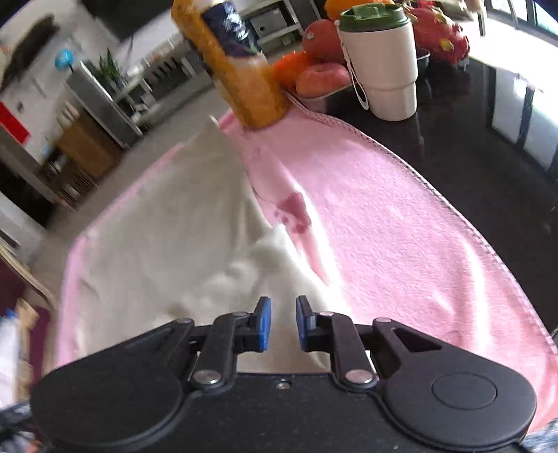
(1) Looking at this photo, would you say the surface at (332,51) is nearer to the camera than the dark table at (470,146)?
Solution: no
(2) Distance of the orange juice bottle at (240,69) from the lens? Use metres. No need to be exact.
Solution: Maybe 0.30 metres.
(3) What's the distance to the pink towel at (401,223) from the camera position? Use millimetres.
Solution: Looks like 215 millimetres.
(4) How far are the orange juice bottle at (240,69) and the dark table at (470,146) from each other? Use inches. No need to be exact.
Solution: Estimated: 12 inches.
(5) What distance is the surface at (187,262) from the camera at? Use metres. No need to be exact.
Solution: About 0.30 metres from the camera.
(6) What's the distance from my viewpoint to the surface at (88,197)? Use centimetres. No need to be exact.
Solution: 195 centimetres.
